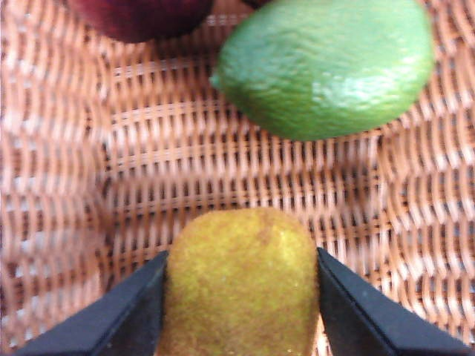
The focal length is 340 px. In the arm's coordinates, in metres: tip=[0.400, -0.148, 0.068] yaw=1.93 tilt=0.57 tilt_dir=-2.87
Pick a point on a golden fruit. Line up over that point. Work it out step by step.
Golden fruit: at (241, 285)
Going straight down, the gripper lands at: (245, 259)
Gap right in the picture: about -0.002 m
Gap up in the picture: about -0.007 m
Picture right, in the arm's axes = (cos(yaw), sin(yaw)) = (cos(1.93), sin(1.93)) = (-0.352, 0.936)
Picture up, in the arm's axes = (-sin(yaw), cos(yaw)) = (-0.936, -0.352)
Move = gap right * picture right + gap up * picture up = -0.002 * (-0.352, 0.936) + (-0.007) * (-0.936, -0.352) = (0.007, 0.001) m
Target = tip + move = (0.400, -0.148) + (0.007, 0.001) = (0.407, -0.147) m
Length of the move = sqrt(0.007^2 + 0.001^2) = 0.007 m
Lined up already (within 0.02 m)? 0.007 < 0.02, so yes
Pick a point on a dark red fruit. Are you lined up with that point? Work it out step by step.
Dark red fruit: at (140, 14)
Going straight down, the gripper lands at: (245, 259)
Gap right in the picture: about -0.039 m
Gap up in the picture: about 0.090 m
Picture right, in the arm's axes = (cos(yaw), sin(yaw)) = (cos(1.93), sin(1.93)) = (-0.352, 0.936)
Picture up, in the arm's axes = (-sin(yaw), cos(yaw)) = (-0.936, -0.352)
Move = gap right * picture right + gap up * picture up = -0.039 * (-0.352, 0.936) + 0.090 * (-0.936, -0.352) = (-0.071, -0.068) m
Target = tip + move = (0.400, -0.148) + (-0.071, -0.068) = (0.329, -0.216) m
Length of the move = sqrt((-0.071)^2 + (-0.068)^2) = 0.098 m
Lined up (within 0.02 m)? 0.098 >= 0.02, so no
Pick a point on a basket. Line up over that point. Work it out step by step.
Basket: at (89, 186)
Going straight down, the gripper lands at: (245, 259)
Gap right in the picture: about -0.065 m
Gap up in the picture: about 0.031 m
Picture right, in the arm's axes = (cos(yaw), sin(yaw)) = (cos(1.93), sin(1.93)) = (-0.352, 0.936)
Picture up, in the arm's axes = (-sin(yaw), cos(yaw)) = (-0.936, -0.352)
Move = gap right * picture right + gap up * picture up = -0.065 * (-0.352, 0.936) + 0.031 * (-0.936, -0.352) = (-0.006, -0.072) m
Target = tip + move = (0.400, -0.148) + (-0.006, -0.072) = (0.394, -0.220) m
Length of the move = sqrt((-0.006)^2 + (-0.072)^2) = 0.072 m
Lined up already (within 0.02 m)? 0.072 >= 0.02, so no
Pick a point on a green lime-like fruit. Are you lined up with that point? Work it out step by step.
Green lime-like fruit: at (326, 67)
Going straight down, the gripper lands at: (245, 259)
Gap right in the picture: about 0.027 m
Gap up in the picture: about 0.064 m
Picture right, in the arm's axes = (cos(yaw), sin(yaw)) = (cos(1.93), sin(1.93)) = (-0.352, 0.936)
Picture up, in the arm's axes = (-sin(yaw), cos(yaw)) = (-0.936, -0.352)
Move = gap right * picture right + gap up * picture up = 0.027 * (-0.352, 0.936) + 0.064 * (-0.936, -0.352) = (-0.069, 0.003) m
Target = tip + move = (0.400, -0.148) + (-0.069, 0.003) = (0.331, -0.145) m
Length of the move = sqrt((-0.069)^2 + 0.003^2) = 0.069 m
Lined up (within 0.02 m)? 0.069 >= 0.02, so no
